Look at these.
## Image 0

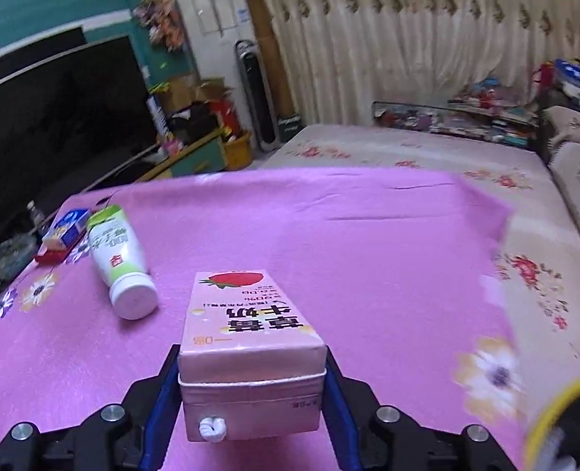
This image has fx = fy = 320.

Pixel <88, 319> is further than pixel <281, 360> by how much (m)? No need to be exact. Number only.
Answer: 0.16
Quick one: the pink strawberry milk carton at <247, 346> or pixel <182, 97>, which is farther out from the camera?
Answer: pixel <182, 97>
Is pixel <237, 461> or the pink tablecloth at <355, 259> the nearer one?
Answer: pixel <237, 461>
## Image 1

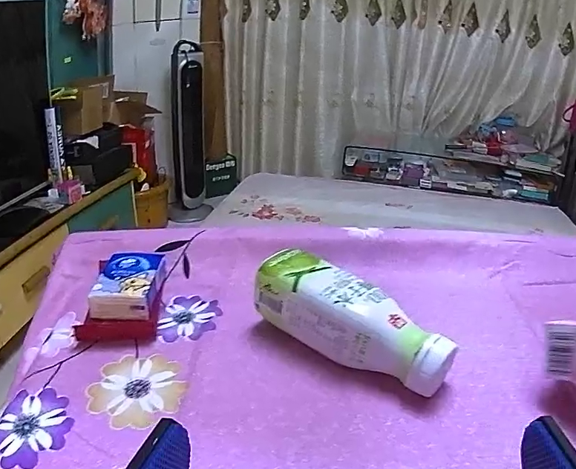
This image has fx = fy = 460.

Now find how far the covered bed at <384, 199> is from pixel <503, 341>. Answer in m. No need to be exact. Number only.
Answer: 1.97
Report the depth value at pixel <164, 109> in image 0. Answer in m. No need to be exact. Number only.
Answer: 1.92
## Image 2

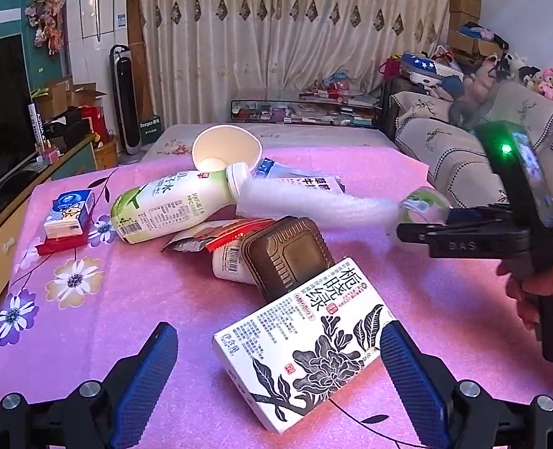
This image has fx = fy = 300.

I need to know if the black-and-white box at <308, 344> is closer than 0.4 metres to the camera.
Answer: yes
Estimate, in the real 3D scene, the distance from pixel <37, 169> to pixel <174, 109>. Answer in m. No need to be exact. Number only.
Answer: 1.58
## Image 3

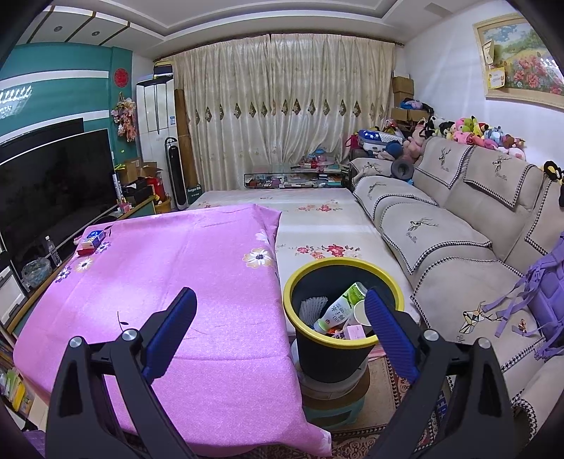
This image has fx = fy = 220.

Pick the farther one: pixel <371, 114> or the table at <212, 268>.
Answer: pixel <371, 114>
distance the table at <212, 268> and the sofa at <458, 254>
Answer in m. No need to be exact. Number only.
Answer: 1.03
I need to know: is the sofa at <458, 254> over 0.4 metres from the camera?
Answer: yes
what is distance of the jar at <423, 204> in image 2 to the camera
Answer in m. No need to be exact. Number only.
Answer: 0.28
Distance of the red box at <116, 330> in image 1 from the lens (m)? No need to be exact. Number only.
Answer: 0.33
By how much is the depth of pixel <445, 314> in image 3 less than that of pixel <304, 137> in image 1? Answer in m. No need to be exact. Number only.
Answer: 2.29
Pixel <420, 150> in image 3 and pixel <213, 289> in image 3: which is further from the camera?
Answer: pixel <420, 150> in image 3
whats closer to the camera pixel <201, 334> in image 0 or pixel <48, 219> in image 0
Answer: pixel <201, 334> in image 0
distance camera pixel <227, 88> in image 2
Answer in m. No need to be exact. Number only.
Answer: 2.62
